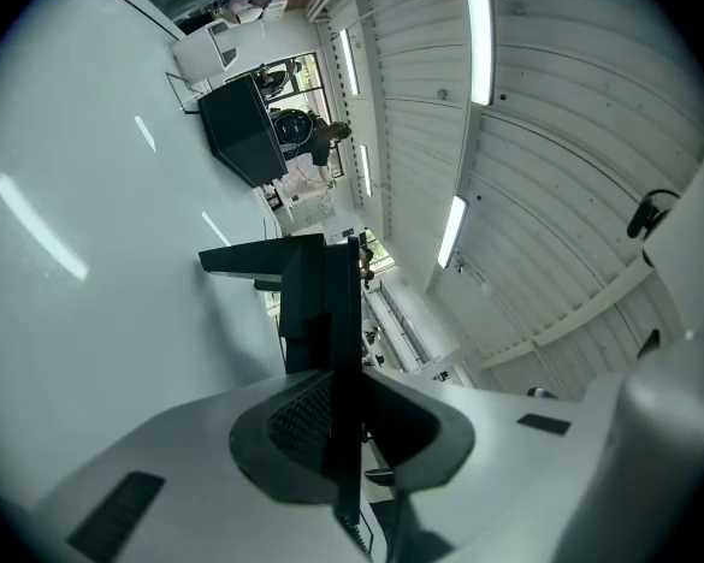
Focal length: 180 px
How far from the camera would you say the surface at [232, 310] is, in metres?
~0.145 m
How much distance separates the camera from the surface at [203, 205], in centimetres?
~14.5 cm
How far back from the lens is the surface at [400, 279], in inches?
~201.4 in
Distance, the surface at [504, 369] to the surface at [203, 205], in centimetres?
~389.0 cm
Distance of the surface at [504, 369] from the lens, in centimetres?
~240.6 cm
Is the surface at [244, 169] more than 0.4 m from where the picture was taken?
no
